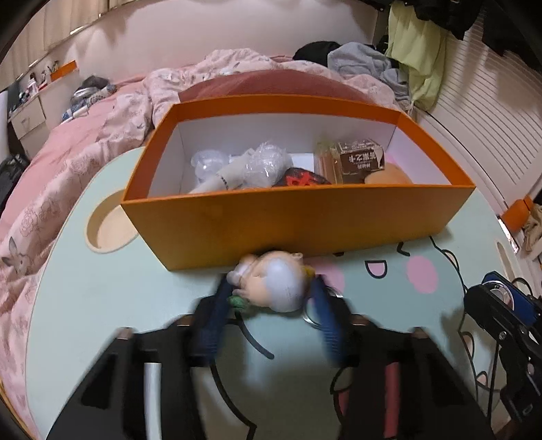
Can you tell me whether pixel (x=427, y=112) or the orange box near (x=299, y=216) is closer to the camera? It may not be in the frame, in which case answer "unknown". Answer: the orange box near (x=299, y=216)
Which would the camera see as farther away: pixel (x=205, y=253) or pixel (x=263, y=368)? Answer: pixel (x=205, y=253)
Where in the image can you see a small brown carton? It may not be in the frame, in which case answer "unknown". Answer: (x=361, y=161)
Estimate the true distance between pixel (x=221, y=115) and pixel (x=409, y=215). (Unit: inches) Answer: ~6.8in
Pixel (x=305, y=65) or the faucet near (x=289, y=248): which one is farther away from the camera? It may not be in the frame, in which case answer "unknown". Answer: unknown
